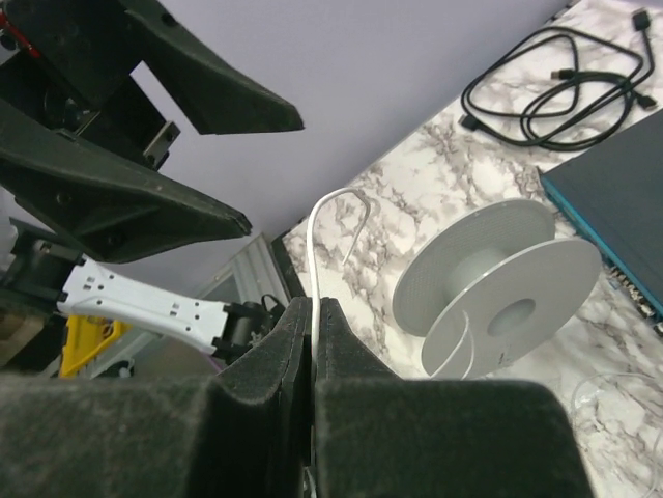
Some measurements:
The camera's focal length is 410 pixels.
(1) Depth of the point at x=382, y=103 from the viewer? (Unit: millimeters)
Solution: 748 millimetres.
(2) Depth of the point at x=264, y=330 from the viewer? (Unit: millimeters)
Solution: 568 millimetres.
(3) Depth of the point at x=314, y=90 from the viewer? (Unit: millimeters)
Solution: 686 millimetres.
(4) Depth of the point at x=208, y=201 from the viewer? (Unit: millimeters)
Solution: 170 millimetres.
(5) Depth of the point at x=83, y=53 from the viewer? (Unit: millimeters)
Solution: 186 millimetres.
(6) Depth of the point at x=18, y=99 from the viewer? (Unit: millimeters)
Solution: 174 millimetres.
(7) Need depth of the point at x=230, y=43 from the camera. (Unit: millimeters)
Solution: 595 millimetres.
